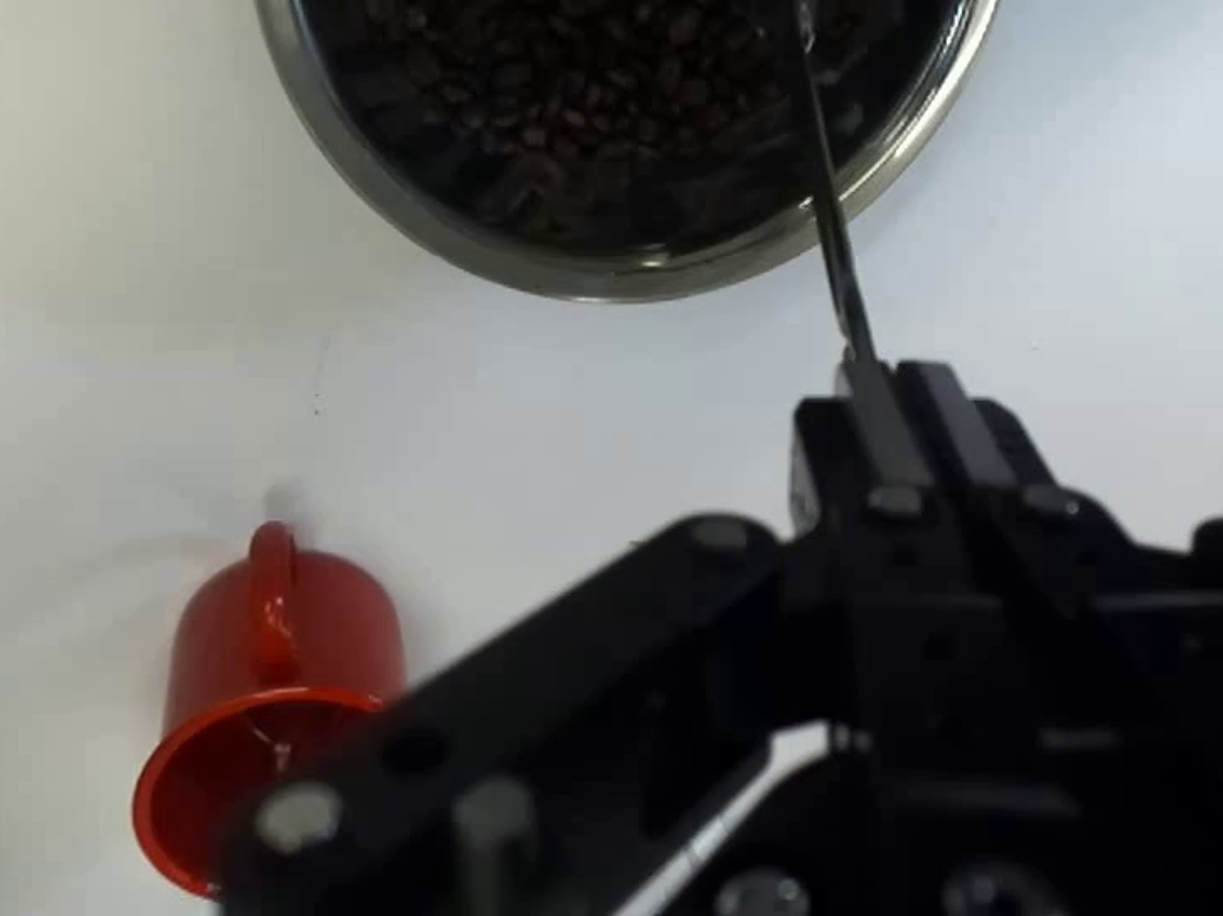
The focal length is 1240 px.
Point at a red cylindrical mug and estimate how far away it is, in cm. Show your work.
Pixel: (287, 649)
Edges: (133, 821), (361, 571)
Apparent span = √((361 − 133)² + (821 − 571)²) = 338 px
Physical span ≈ 10.2 cm
Depth = focal length × physical span / apparent span = 1240 × 10.2 / 338 = 37.4 cm
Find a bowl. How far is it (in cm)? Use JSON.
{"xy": [302, 4], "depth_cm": 32.9}
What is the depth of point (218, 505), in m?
0.421
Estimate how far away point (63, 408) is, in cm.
39.5
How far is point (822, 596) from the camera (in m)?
0.122
